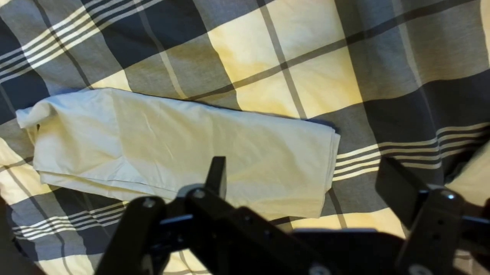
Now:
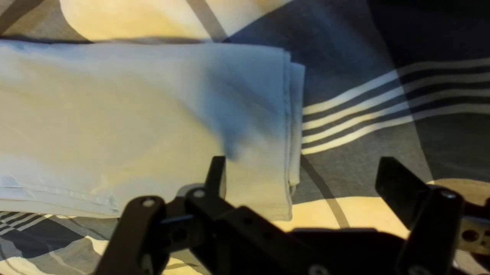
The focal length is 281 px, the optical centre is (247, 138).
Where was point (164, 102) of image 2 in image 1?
[271, 142]
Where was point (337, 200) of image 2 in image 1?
[344, 214]
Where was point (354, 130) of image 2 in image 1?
[357, 170]
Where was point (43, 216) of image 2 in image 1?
hidden
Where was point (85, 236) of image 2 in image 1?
hidden
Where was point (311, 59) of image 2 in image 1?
[342, 134]
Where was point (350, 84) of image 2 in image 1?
[357, 147]
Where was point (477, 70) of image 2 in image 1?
[408, 148]
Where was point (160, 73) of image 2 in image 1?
[275, 128]
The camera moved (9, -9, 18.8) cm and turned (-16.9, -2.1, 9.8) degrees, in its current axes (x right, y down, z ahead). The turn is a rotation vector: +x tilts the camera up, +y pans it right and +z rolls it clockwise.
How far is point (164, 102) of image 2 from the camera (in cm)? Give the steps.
Same point in image 1: (271, 142)
Lens distortion: small
Corrected for the turn = (271, 142) rotated by (16.9, 2.1, -9.8) degrees = (276, 52)
Disparity in x = 276 - 164 = 112 px
Pixels from centre = 276 - 247 = 29 px
Depth = (focal length * move right - pixels from centre * move ahead) / disparity = (281 * 9 - 29 * 18.8) / 112 = (2529 - 545.2) / 112 = 1983.8 / 112 = 17.7 cm
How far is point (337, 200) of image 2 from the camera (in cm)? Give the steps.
Same point in image 1: (344, 214)
Lens distortion: small
Corrected for the turn = (344, 214) rotated by (16.9, 2.1, -9.8) degrees = (357, 112)
Disparity in y = 112 - 200 = -88 px
Pixels from centre = 112 - 138 = -26 px
Depth = (focal length * move down - pixels from centre * move ahead) / disparity = (281 * (-9) - (-26) * 18.8) / (-88) = (-2529 - (-488.8)) / (-88) = -2040.2 / (-88) = 23.2 cm
